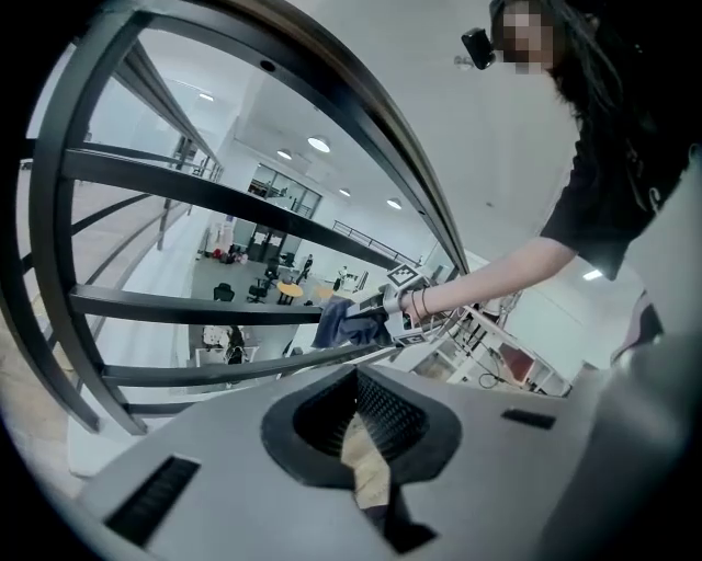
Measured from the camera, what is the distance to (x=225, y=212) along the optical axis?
16.7 centimetres

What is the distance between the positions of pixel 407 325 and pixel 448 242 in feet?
1.721

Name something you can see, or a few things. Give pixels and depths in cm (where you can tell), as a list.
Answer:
- handrail (362, 119)
- cloth (332, 324): 39.9 cm

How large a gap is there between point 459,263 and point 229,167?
8.127 metres

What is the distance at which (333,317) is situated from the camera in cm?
40.0

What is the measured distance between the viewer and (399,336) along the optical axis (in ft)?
1.030

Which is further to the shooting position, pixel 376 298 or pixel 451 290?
pixel 376 298

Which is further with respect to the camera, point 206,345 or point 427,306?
point 206,345

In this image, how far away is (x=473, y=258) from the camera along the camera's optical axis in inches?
223.65

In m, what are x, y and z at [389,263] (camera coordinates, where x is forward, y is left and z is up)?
(0.448, -0.097, 0.049)

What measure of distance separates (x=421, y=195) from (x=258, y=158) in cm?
822.4

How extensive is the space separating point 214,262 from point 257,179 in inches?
161.21

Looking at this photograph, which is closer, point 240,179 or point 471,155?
point 471,155

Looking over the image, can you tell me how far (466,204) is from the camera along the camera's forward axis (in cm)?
374.9

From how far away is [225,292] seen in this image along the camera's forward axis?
3479mm

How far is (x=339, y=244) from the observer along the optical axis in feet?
1.013

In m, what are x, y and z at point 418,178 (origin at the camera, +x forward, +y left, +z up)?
(0.331, -0.146, 0.238)

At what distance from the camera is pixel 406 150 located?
265mm
